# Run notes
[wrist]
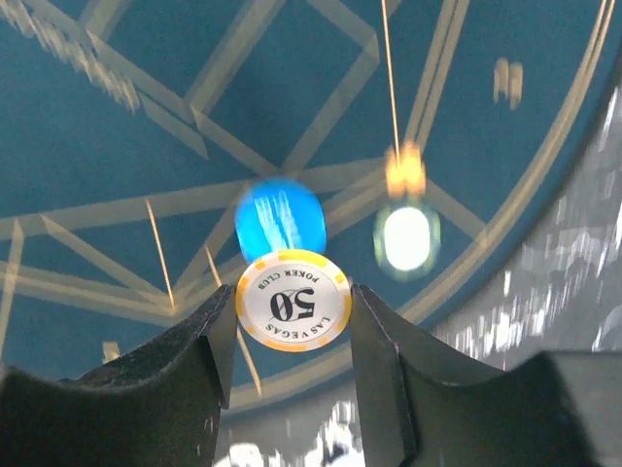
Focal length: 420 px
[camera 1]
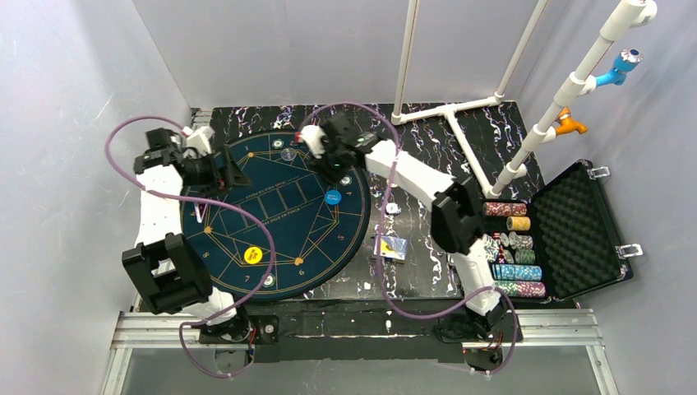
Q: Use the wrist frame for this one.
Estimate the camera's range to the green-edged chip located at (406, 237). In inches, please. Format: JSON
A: {"value_in": 9.9}
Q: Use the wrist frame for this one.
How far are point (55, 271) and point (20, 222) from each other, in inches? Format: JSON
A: {"value_in": 1.3}
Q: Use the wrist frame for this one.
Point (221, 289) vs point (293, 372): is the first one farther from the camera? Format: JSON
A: {"value": false}
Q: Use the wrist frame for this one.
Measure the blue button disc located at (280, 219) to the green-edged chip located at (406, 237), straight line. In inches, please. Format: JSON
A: {"value_in": 3.0}
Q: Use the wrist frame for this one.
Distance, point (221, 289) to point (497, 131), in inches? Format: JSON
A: {"value_in": 7.4}
